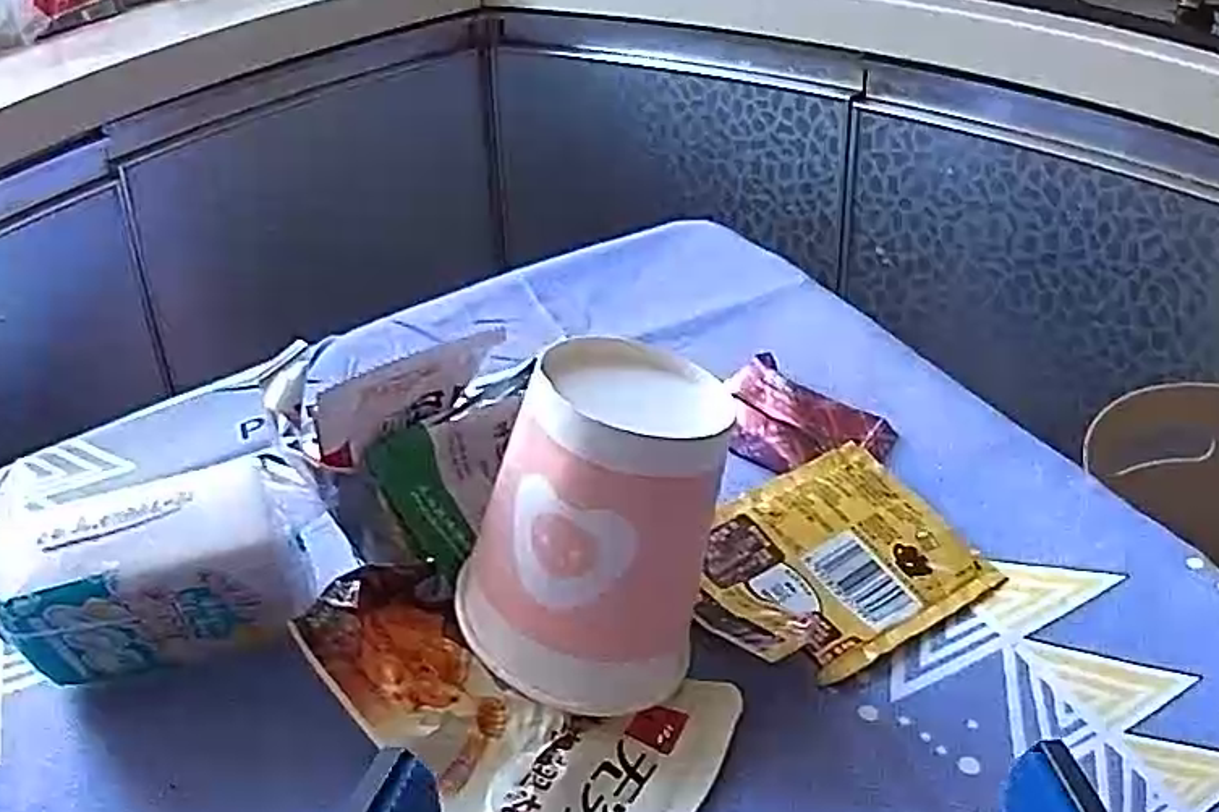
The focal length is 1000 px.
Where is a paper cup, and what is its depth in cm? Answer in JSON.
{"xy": [580, 579], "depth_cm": 24.7}
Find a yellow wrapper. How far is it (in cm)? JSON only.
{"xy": [832, 565], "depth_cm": 32.2}
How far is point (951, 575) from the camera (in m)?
0.32
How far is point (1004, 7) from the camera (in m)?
0.59
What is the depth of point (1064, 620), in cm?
31.0
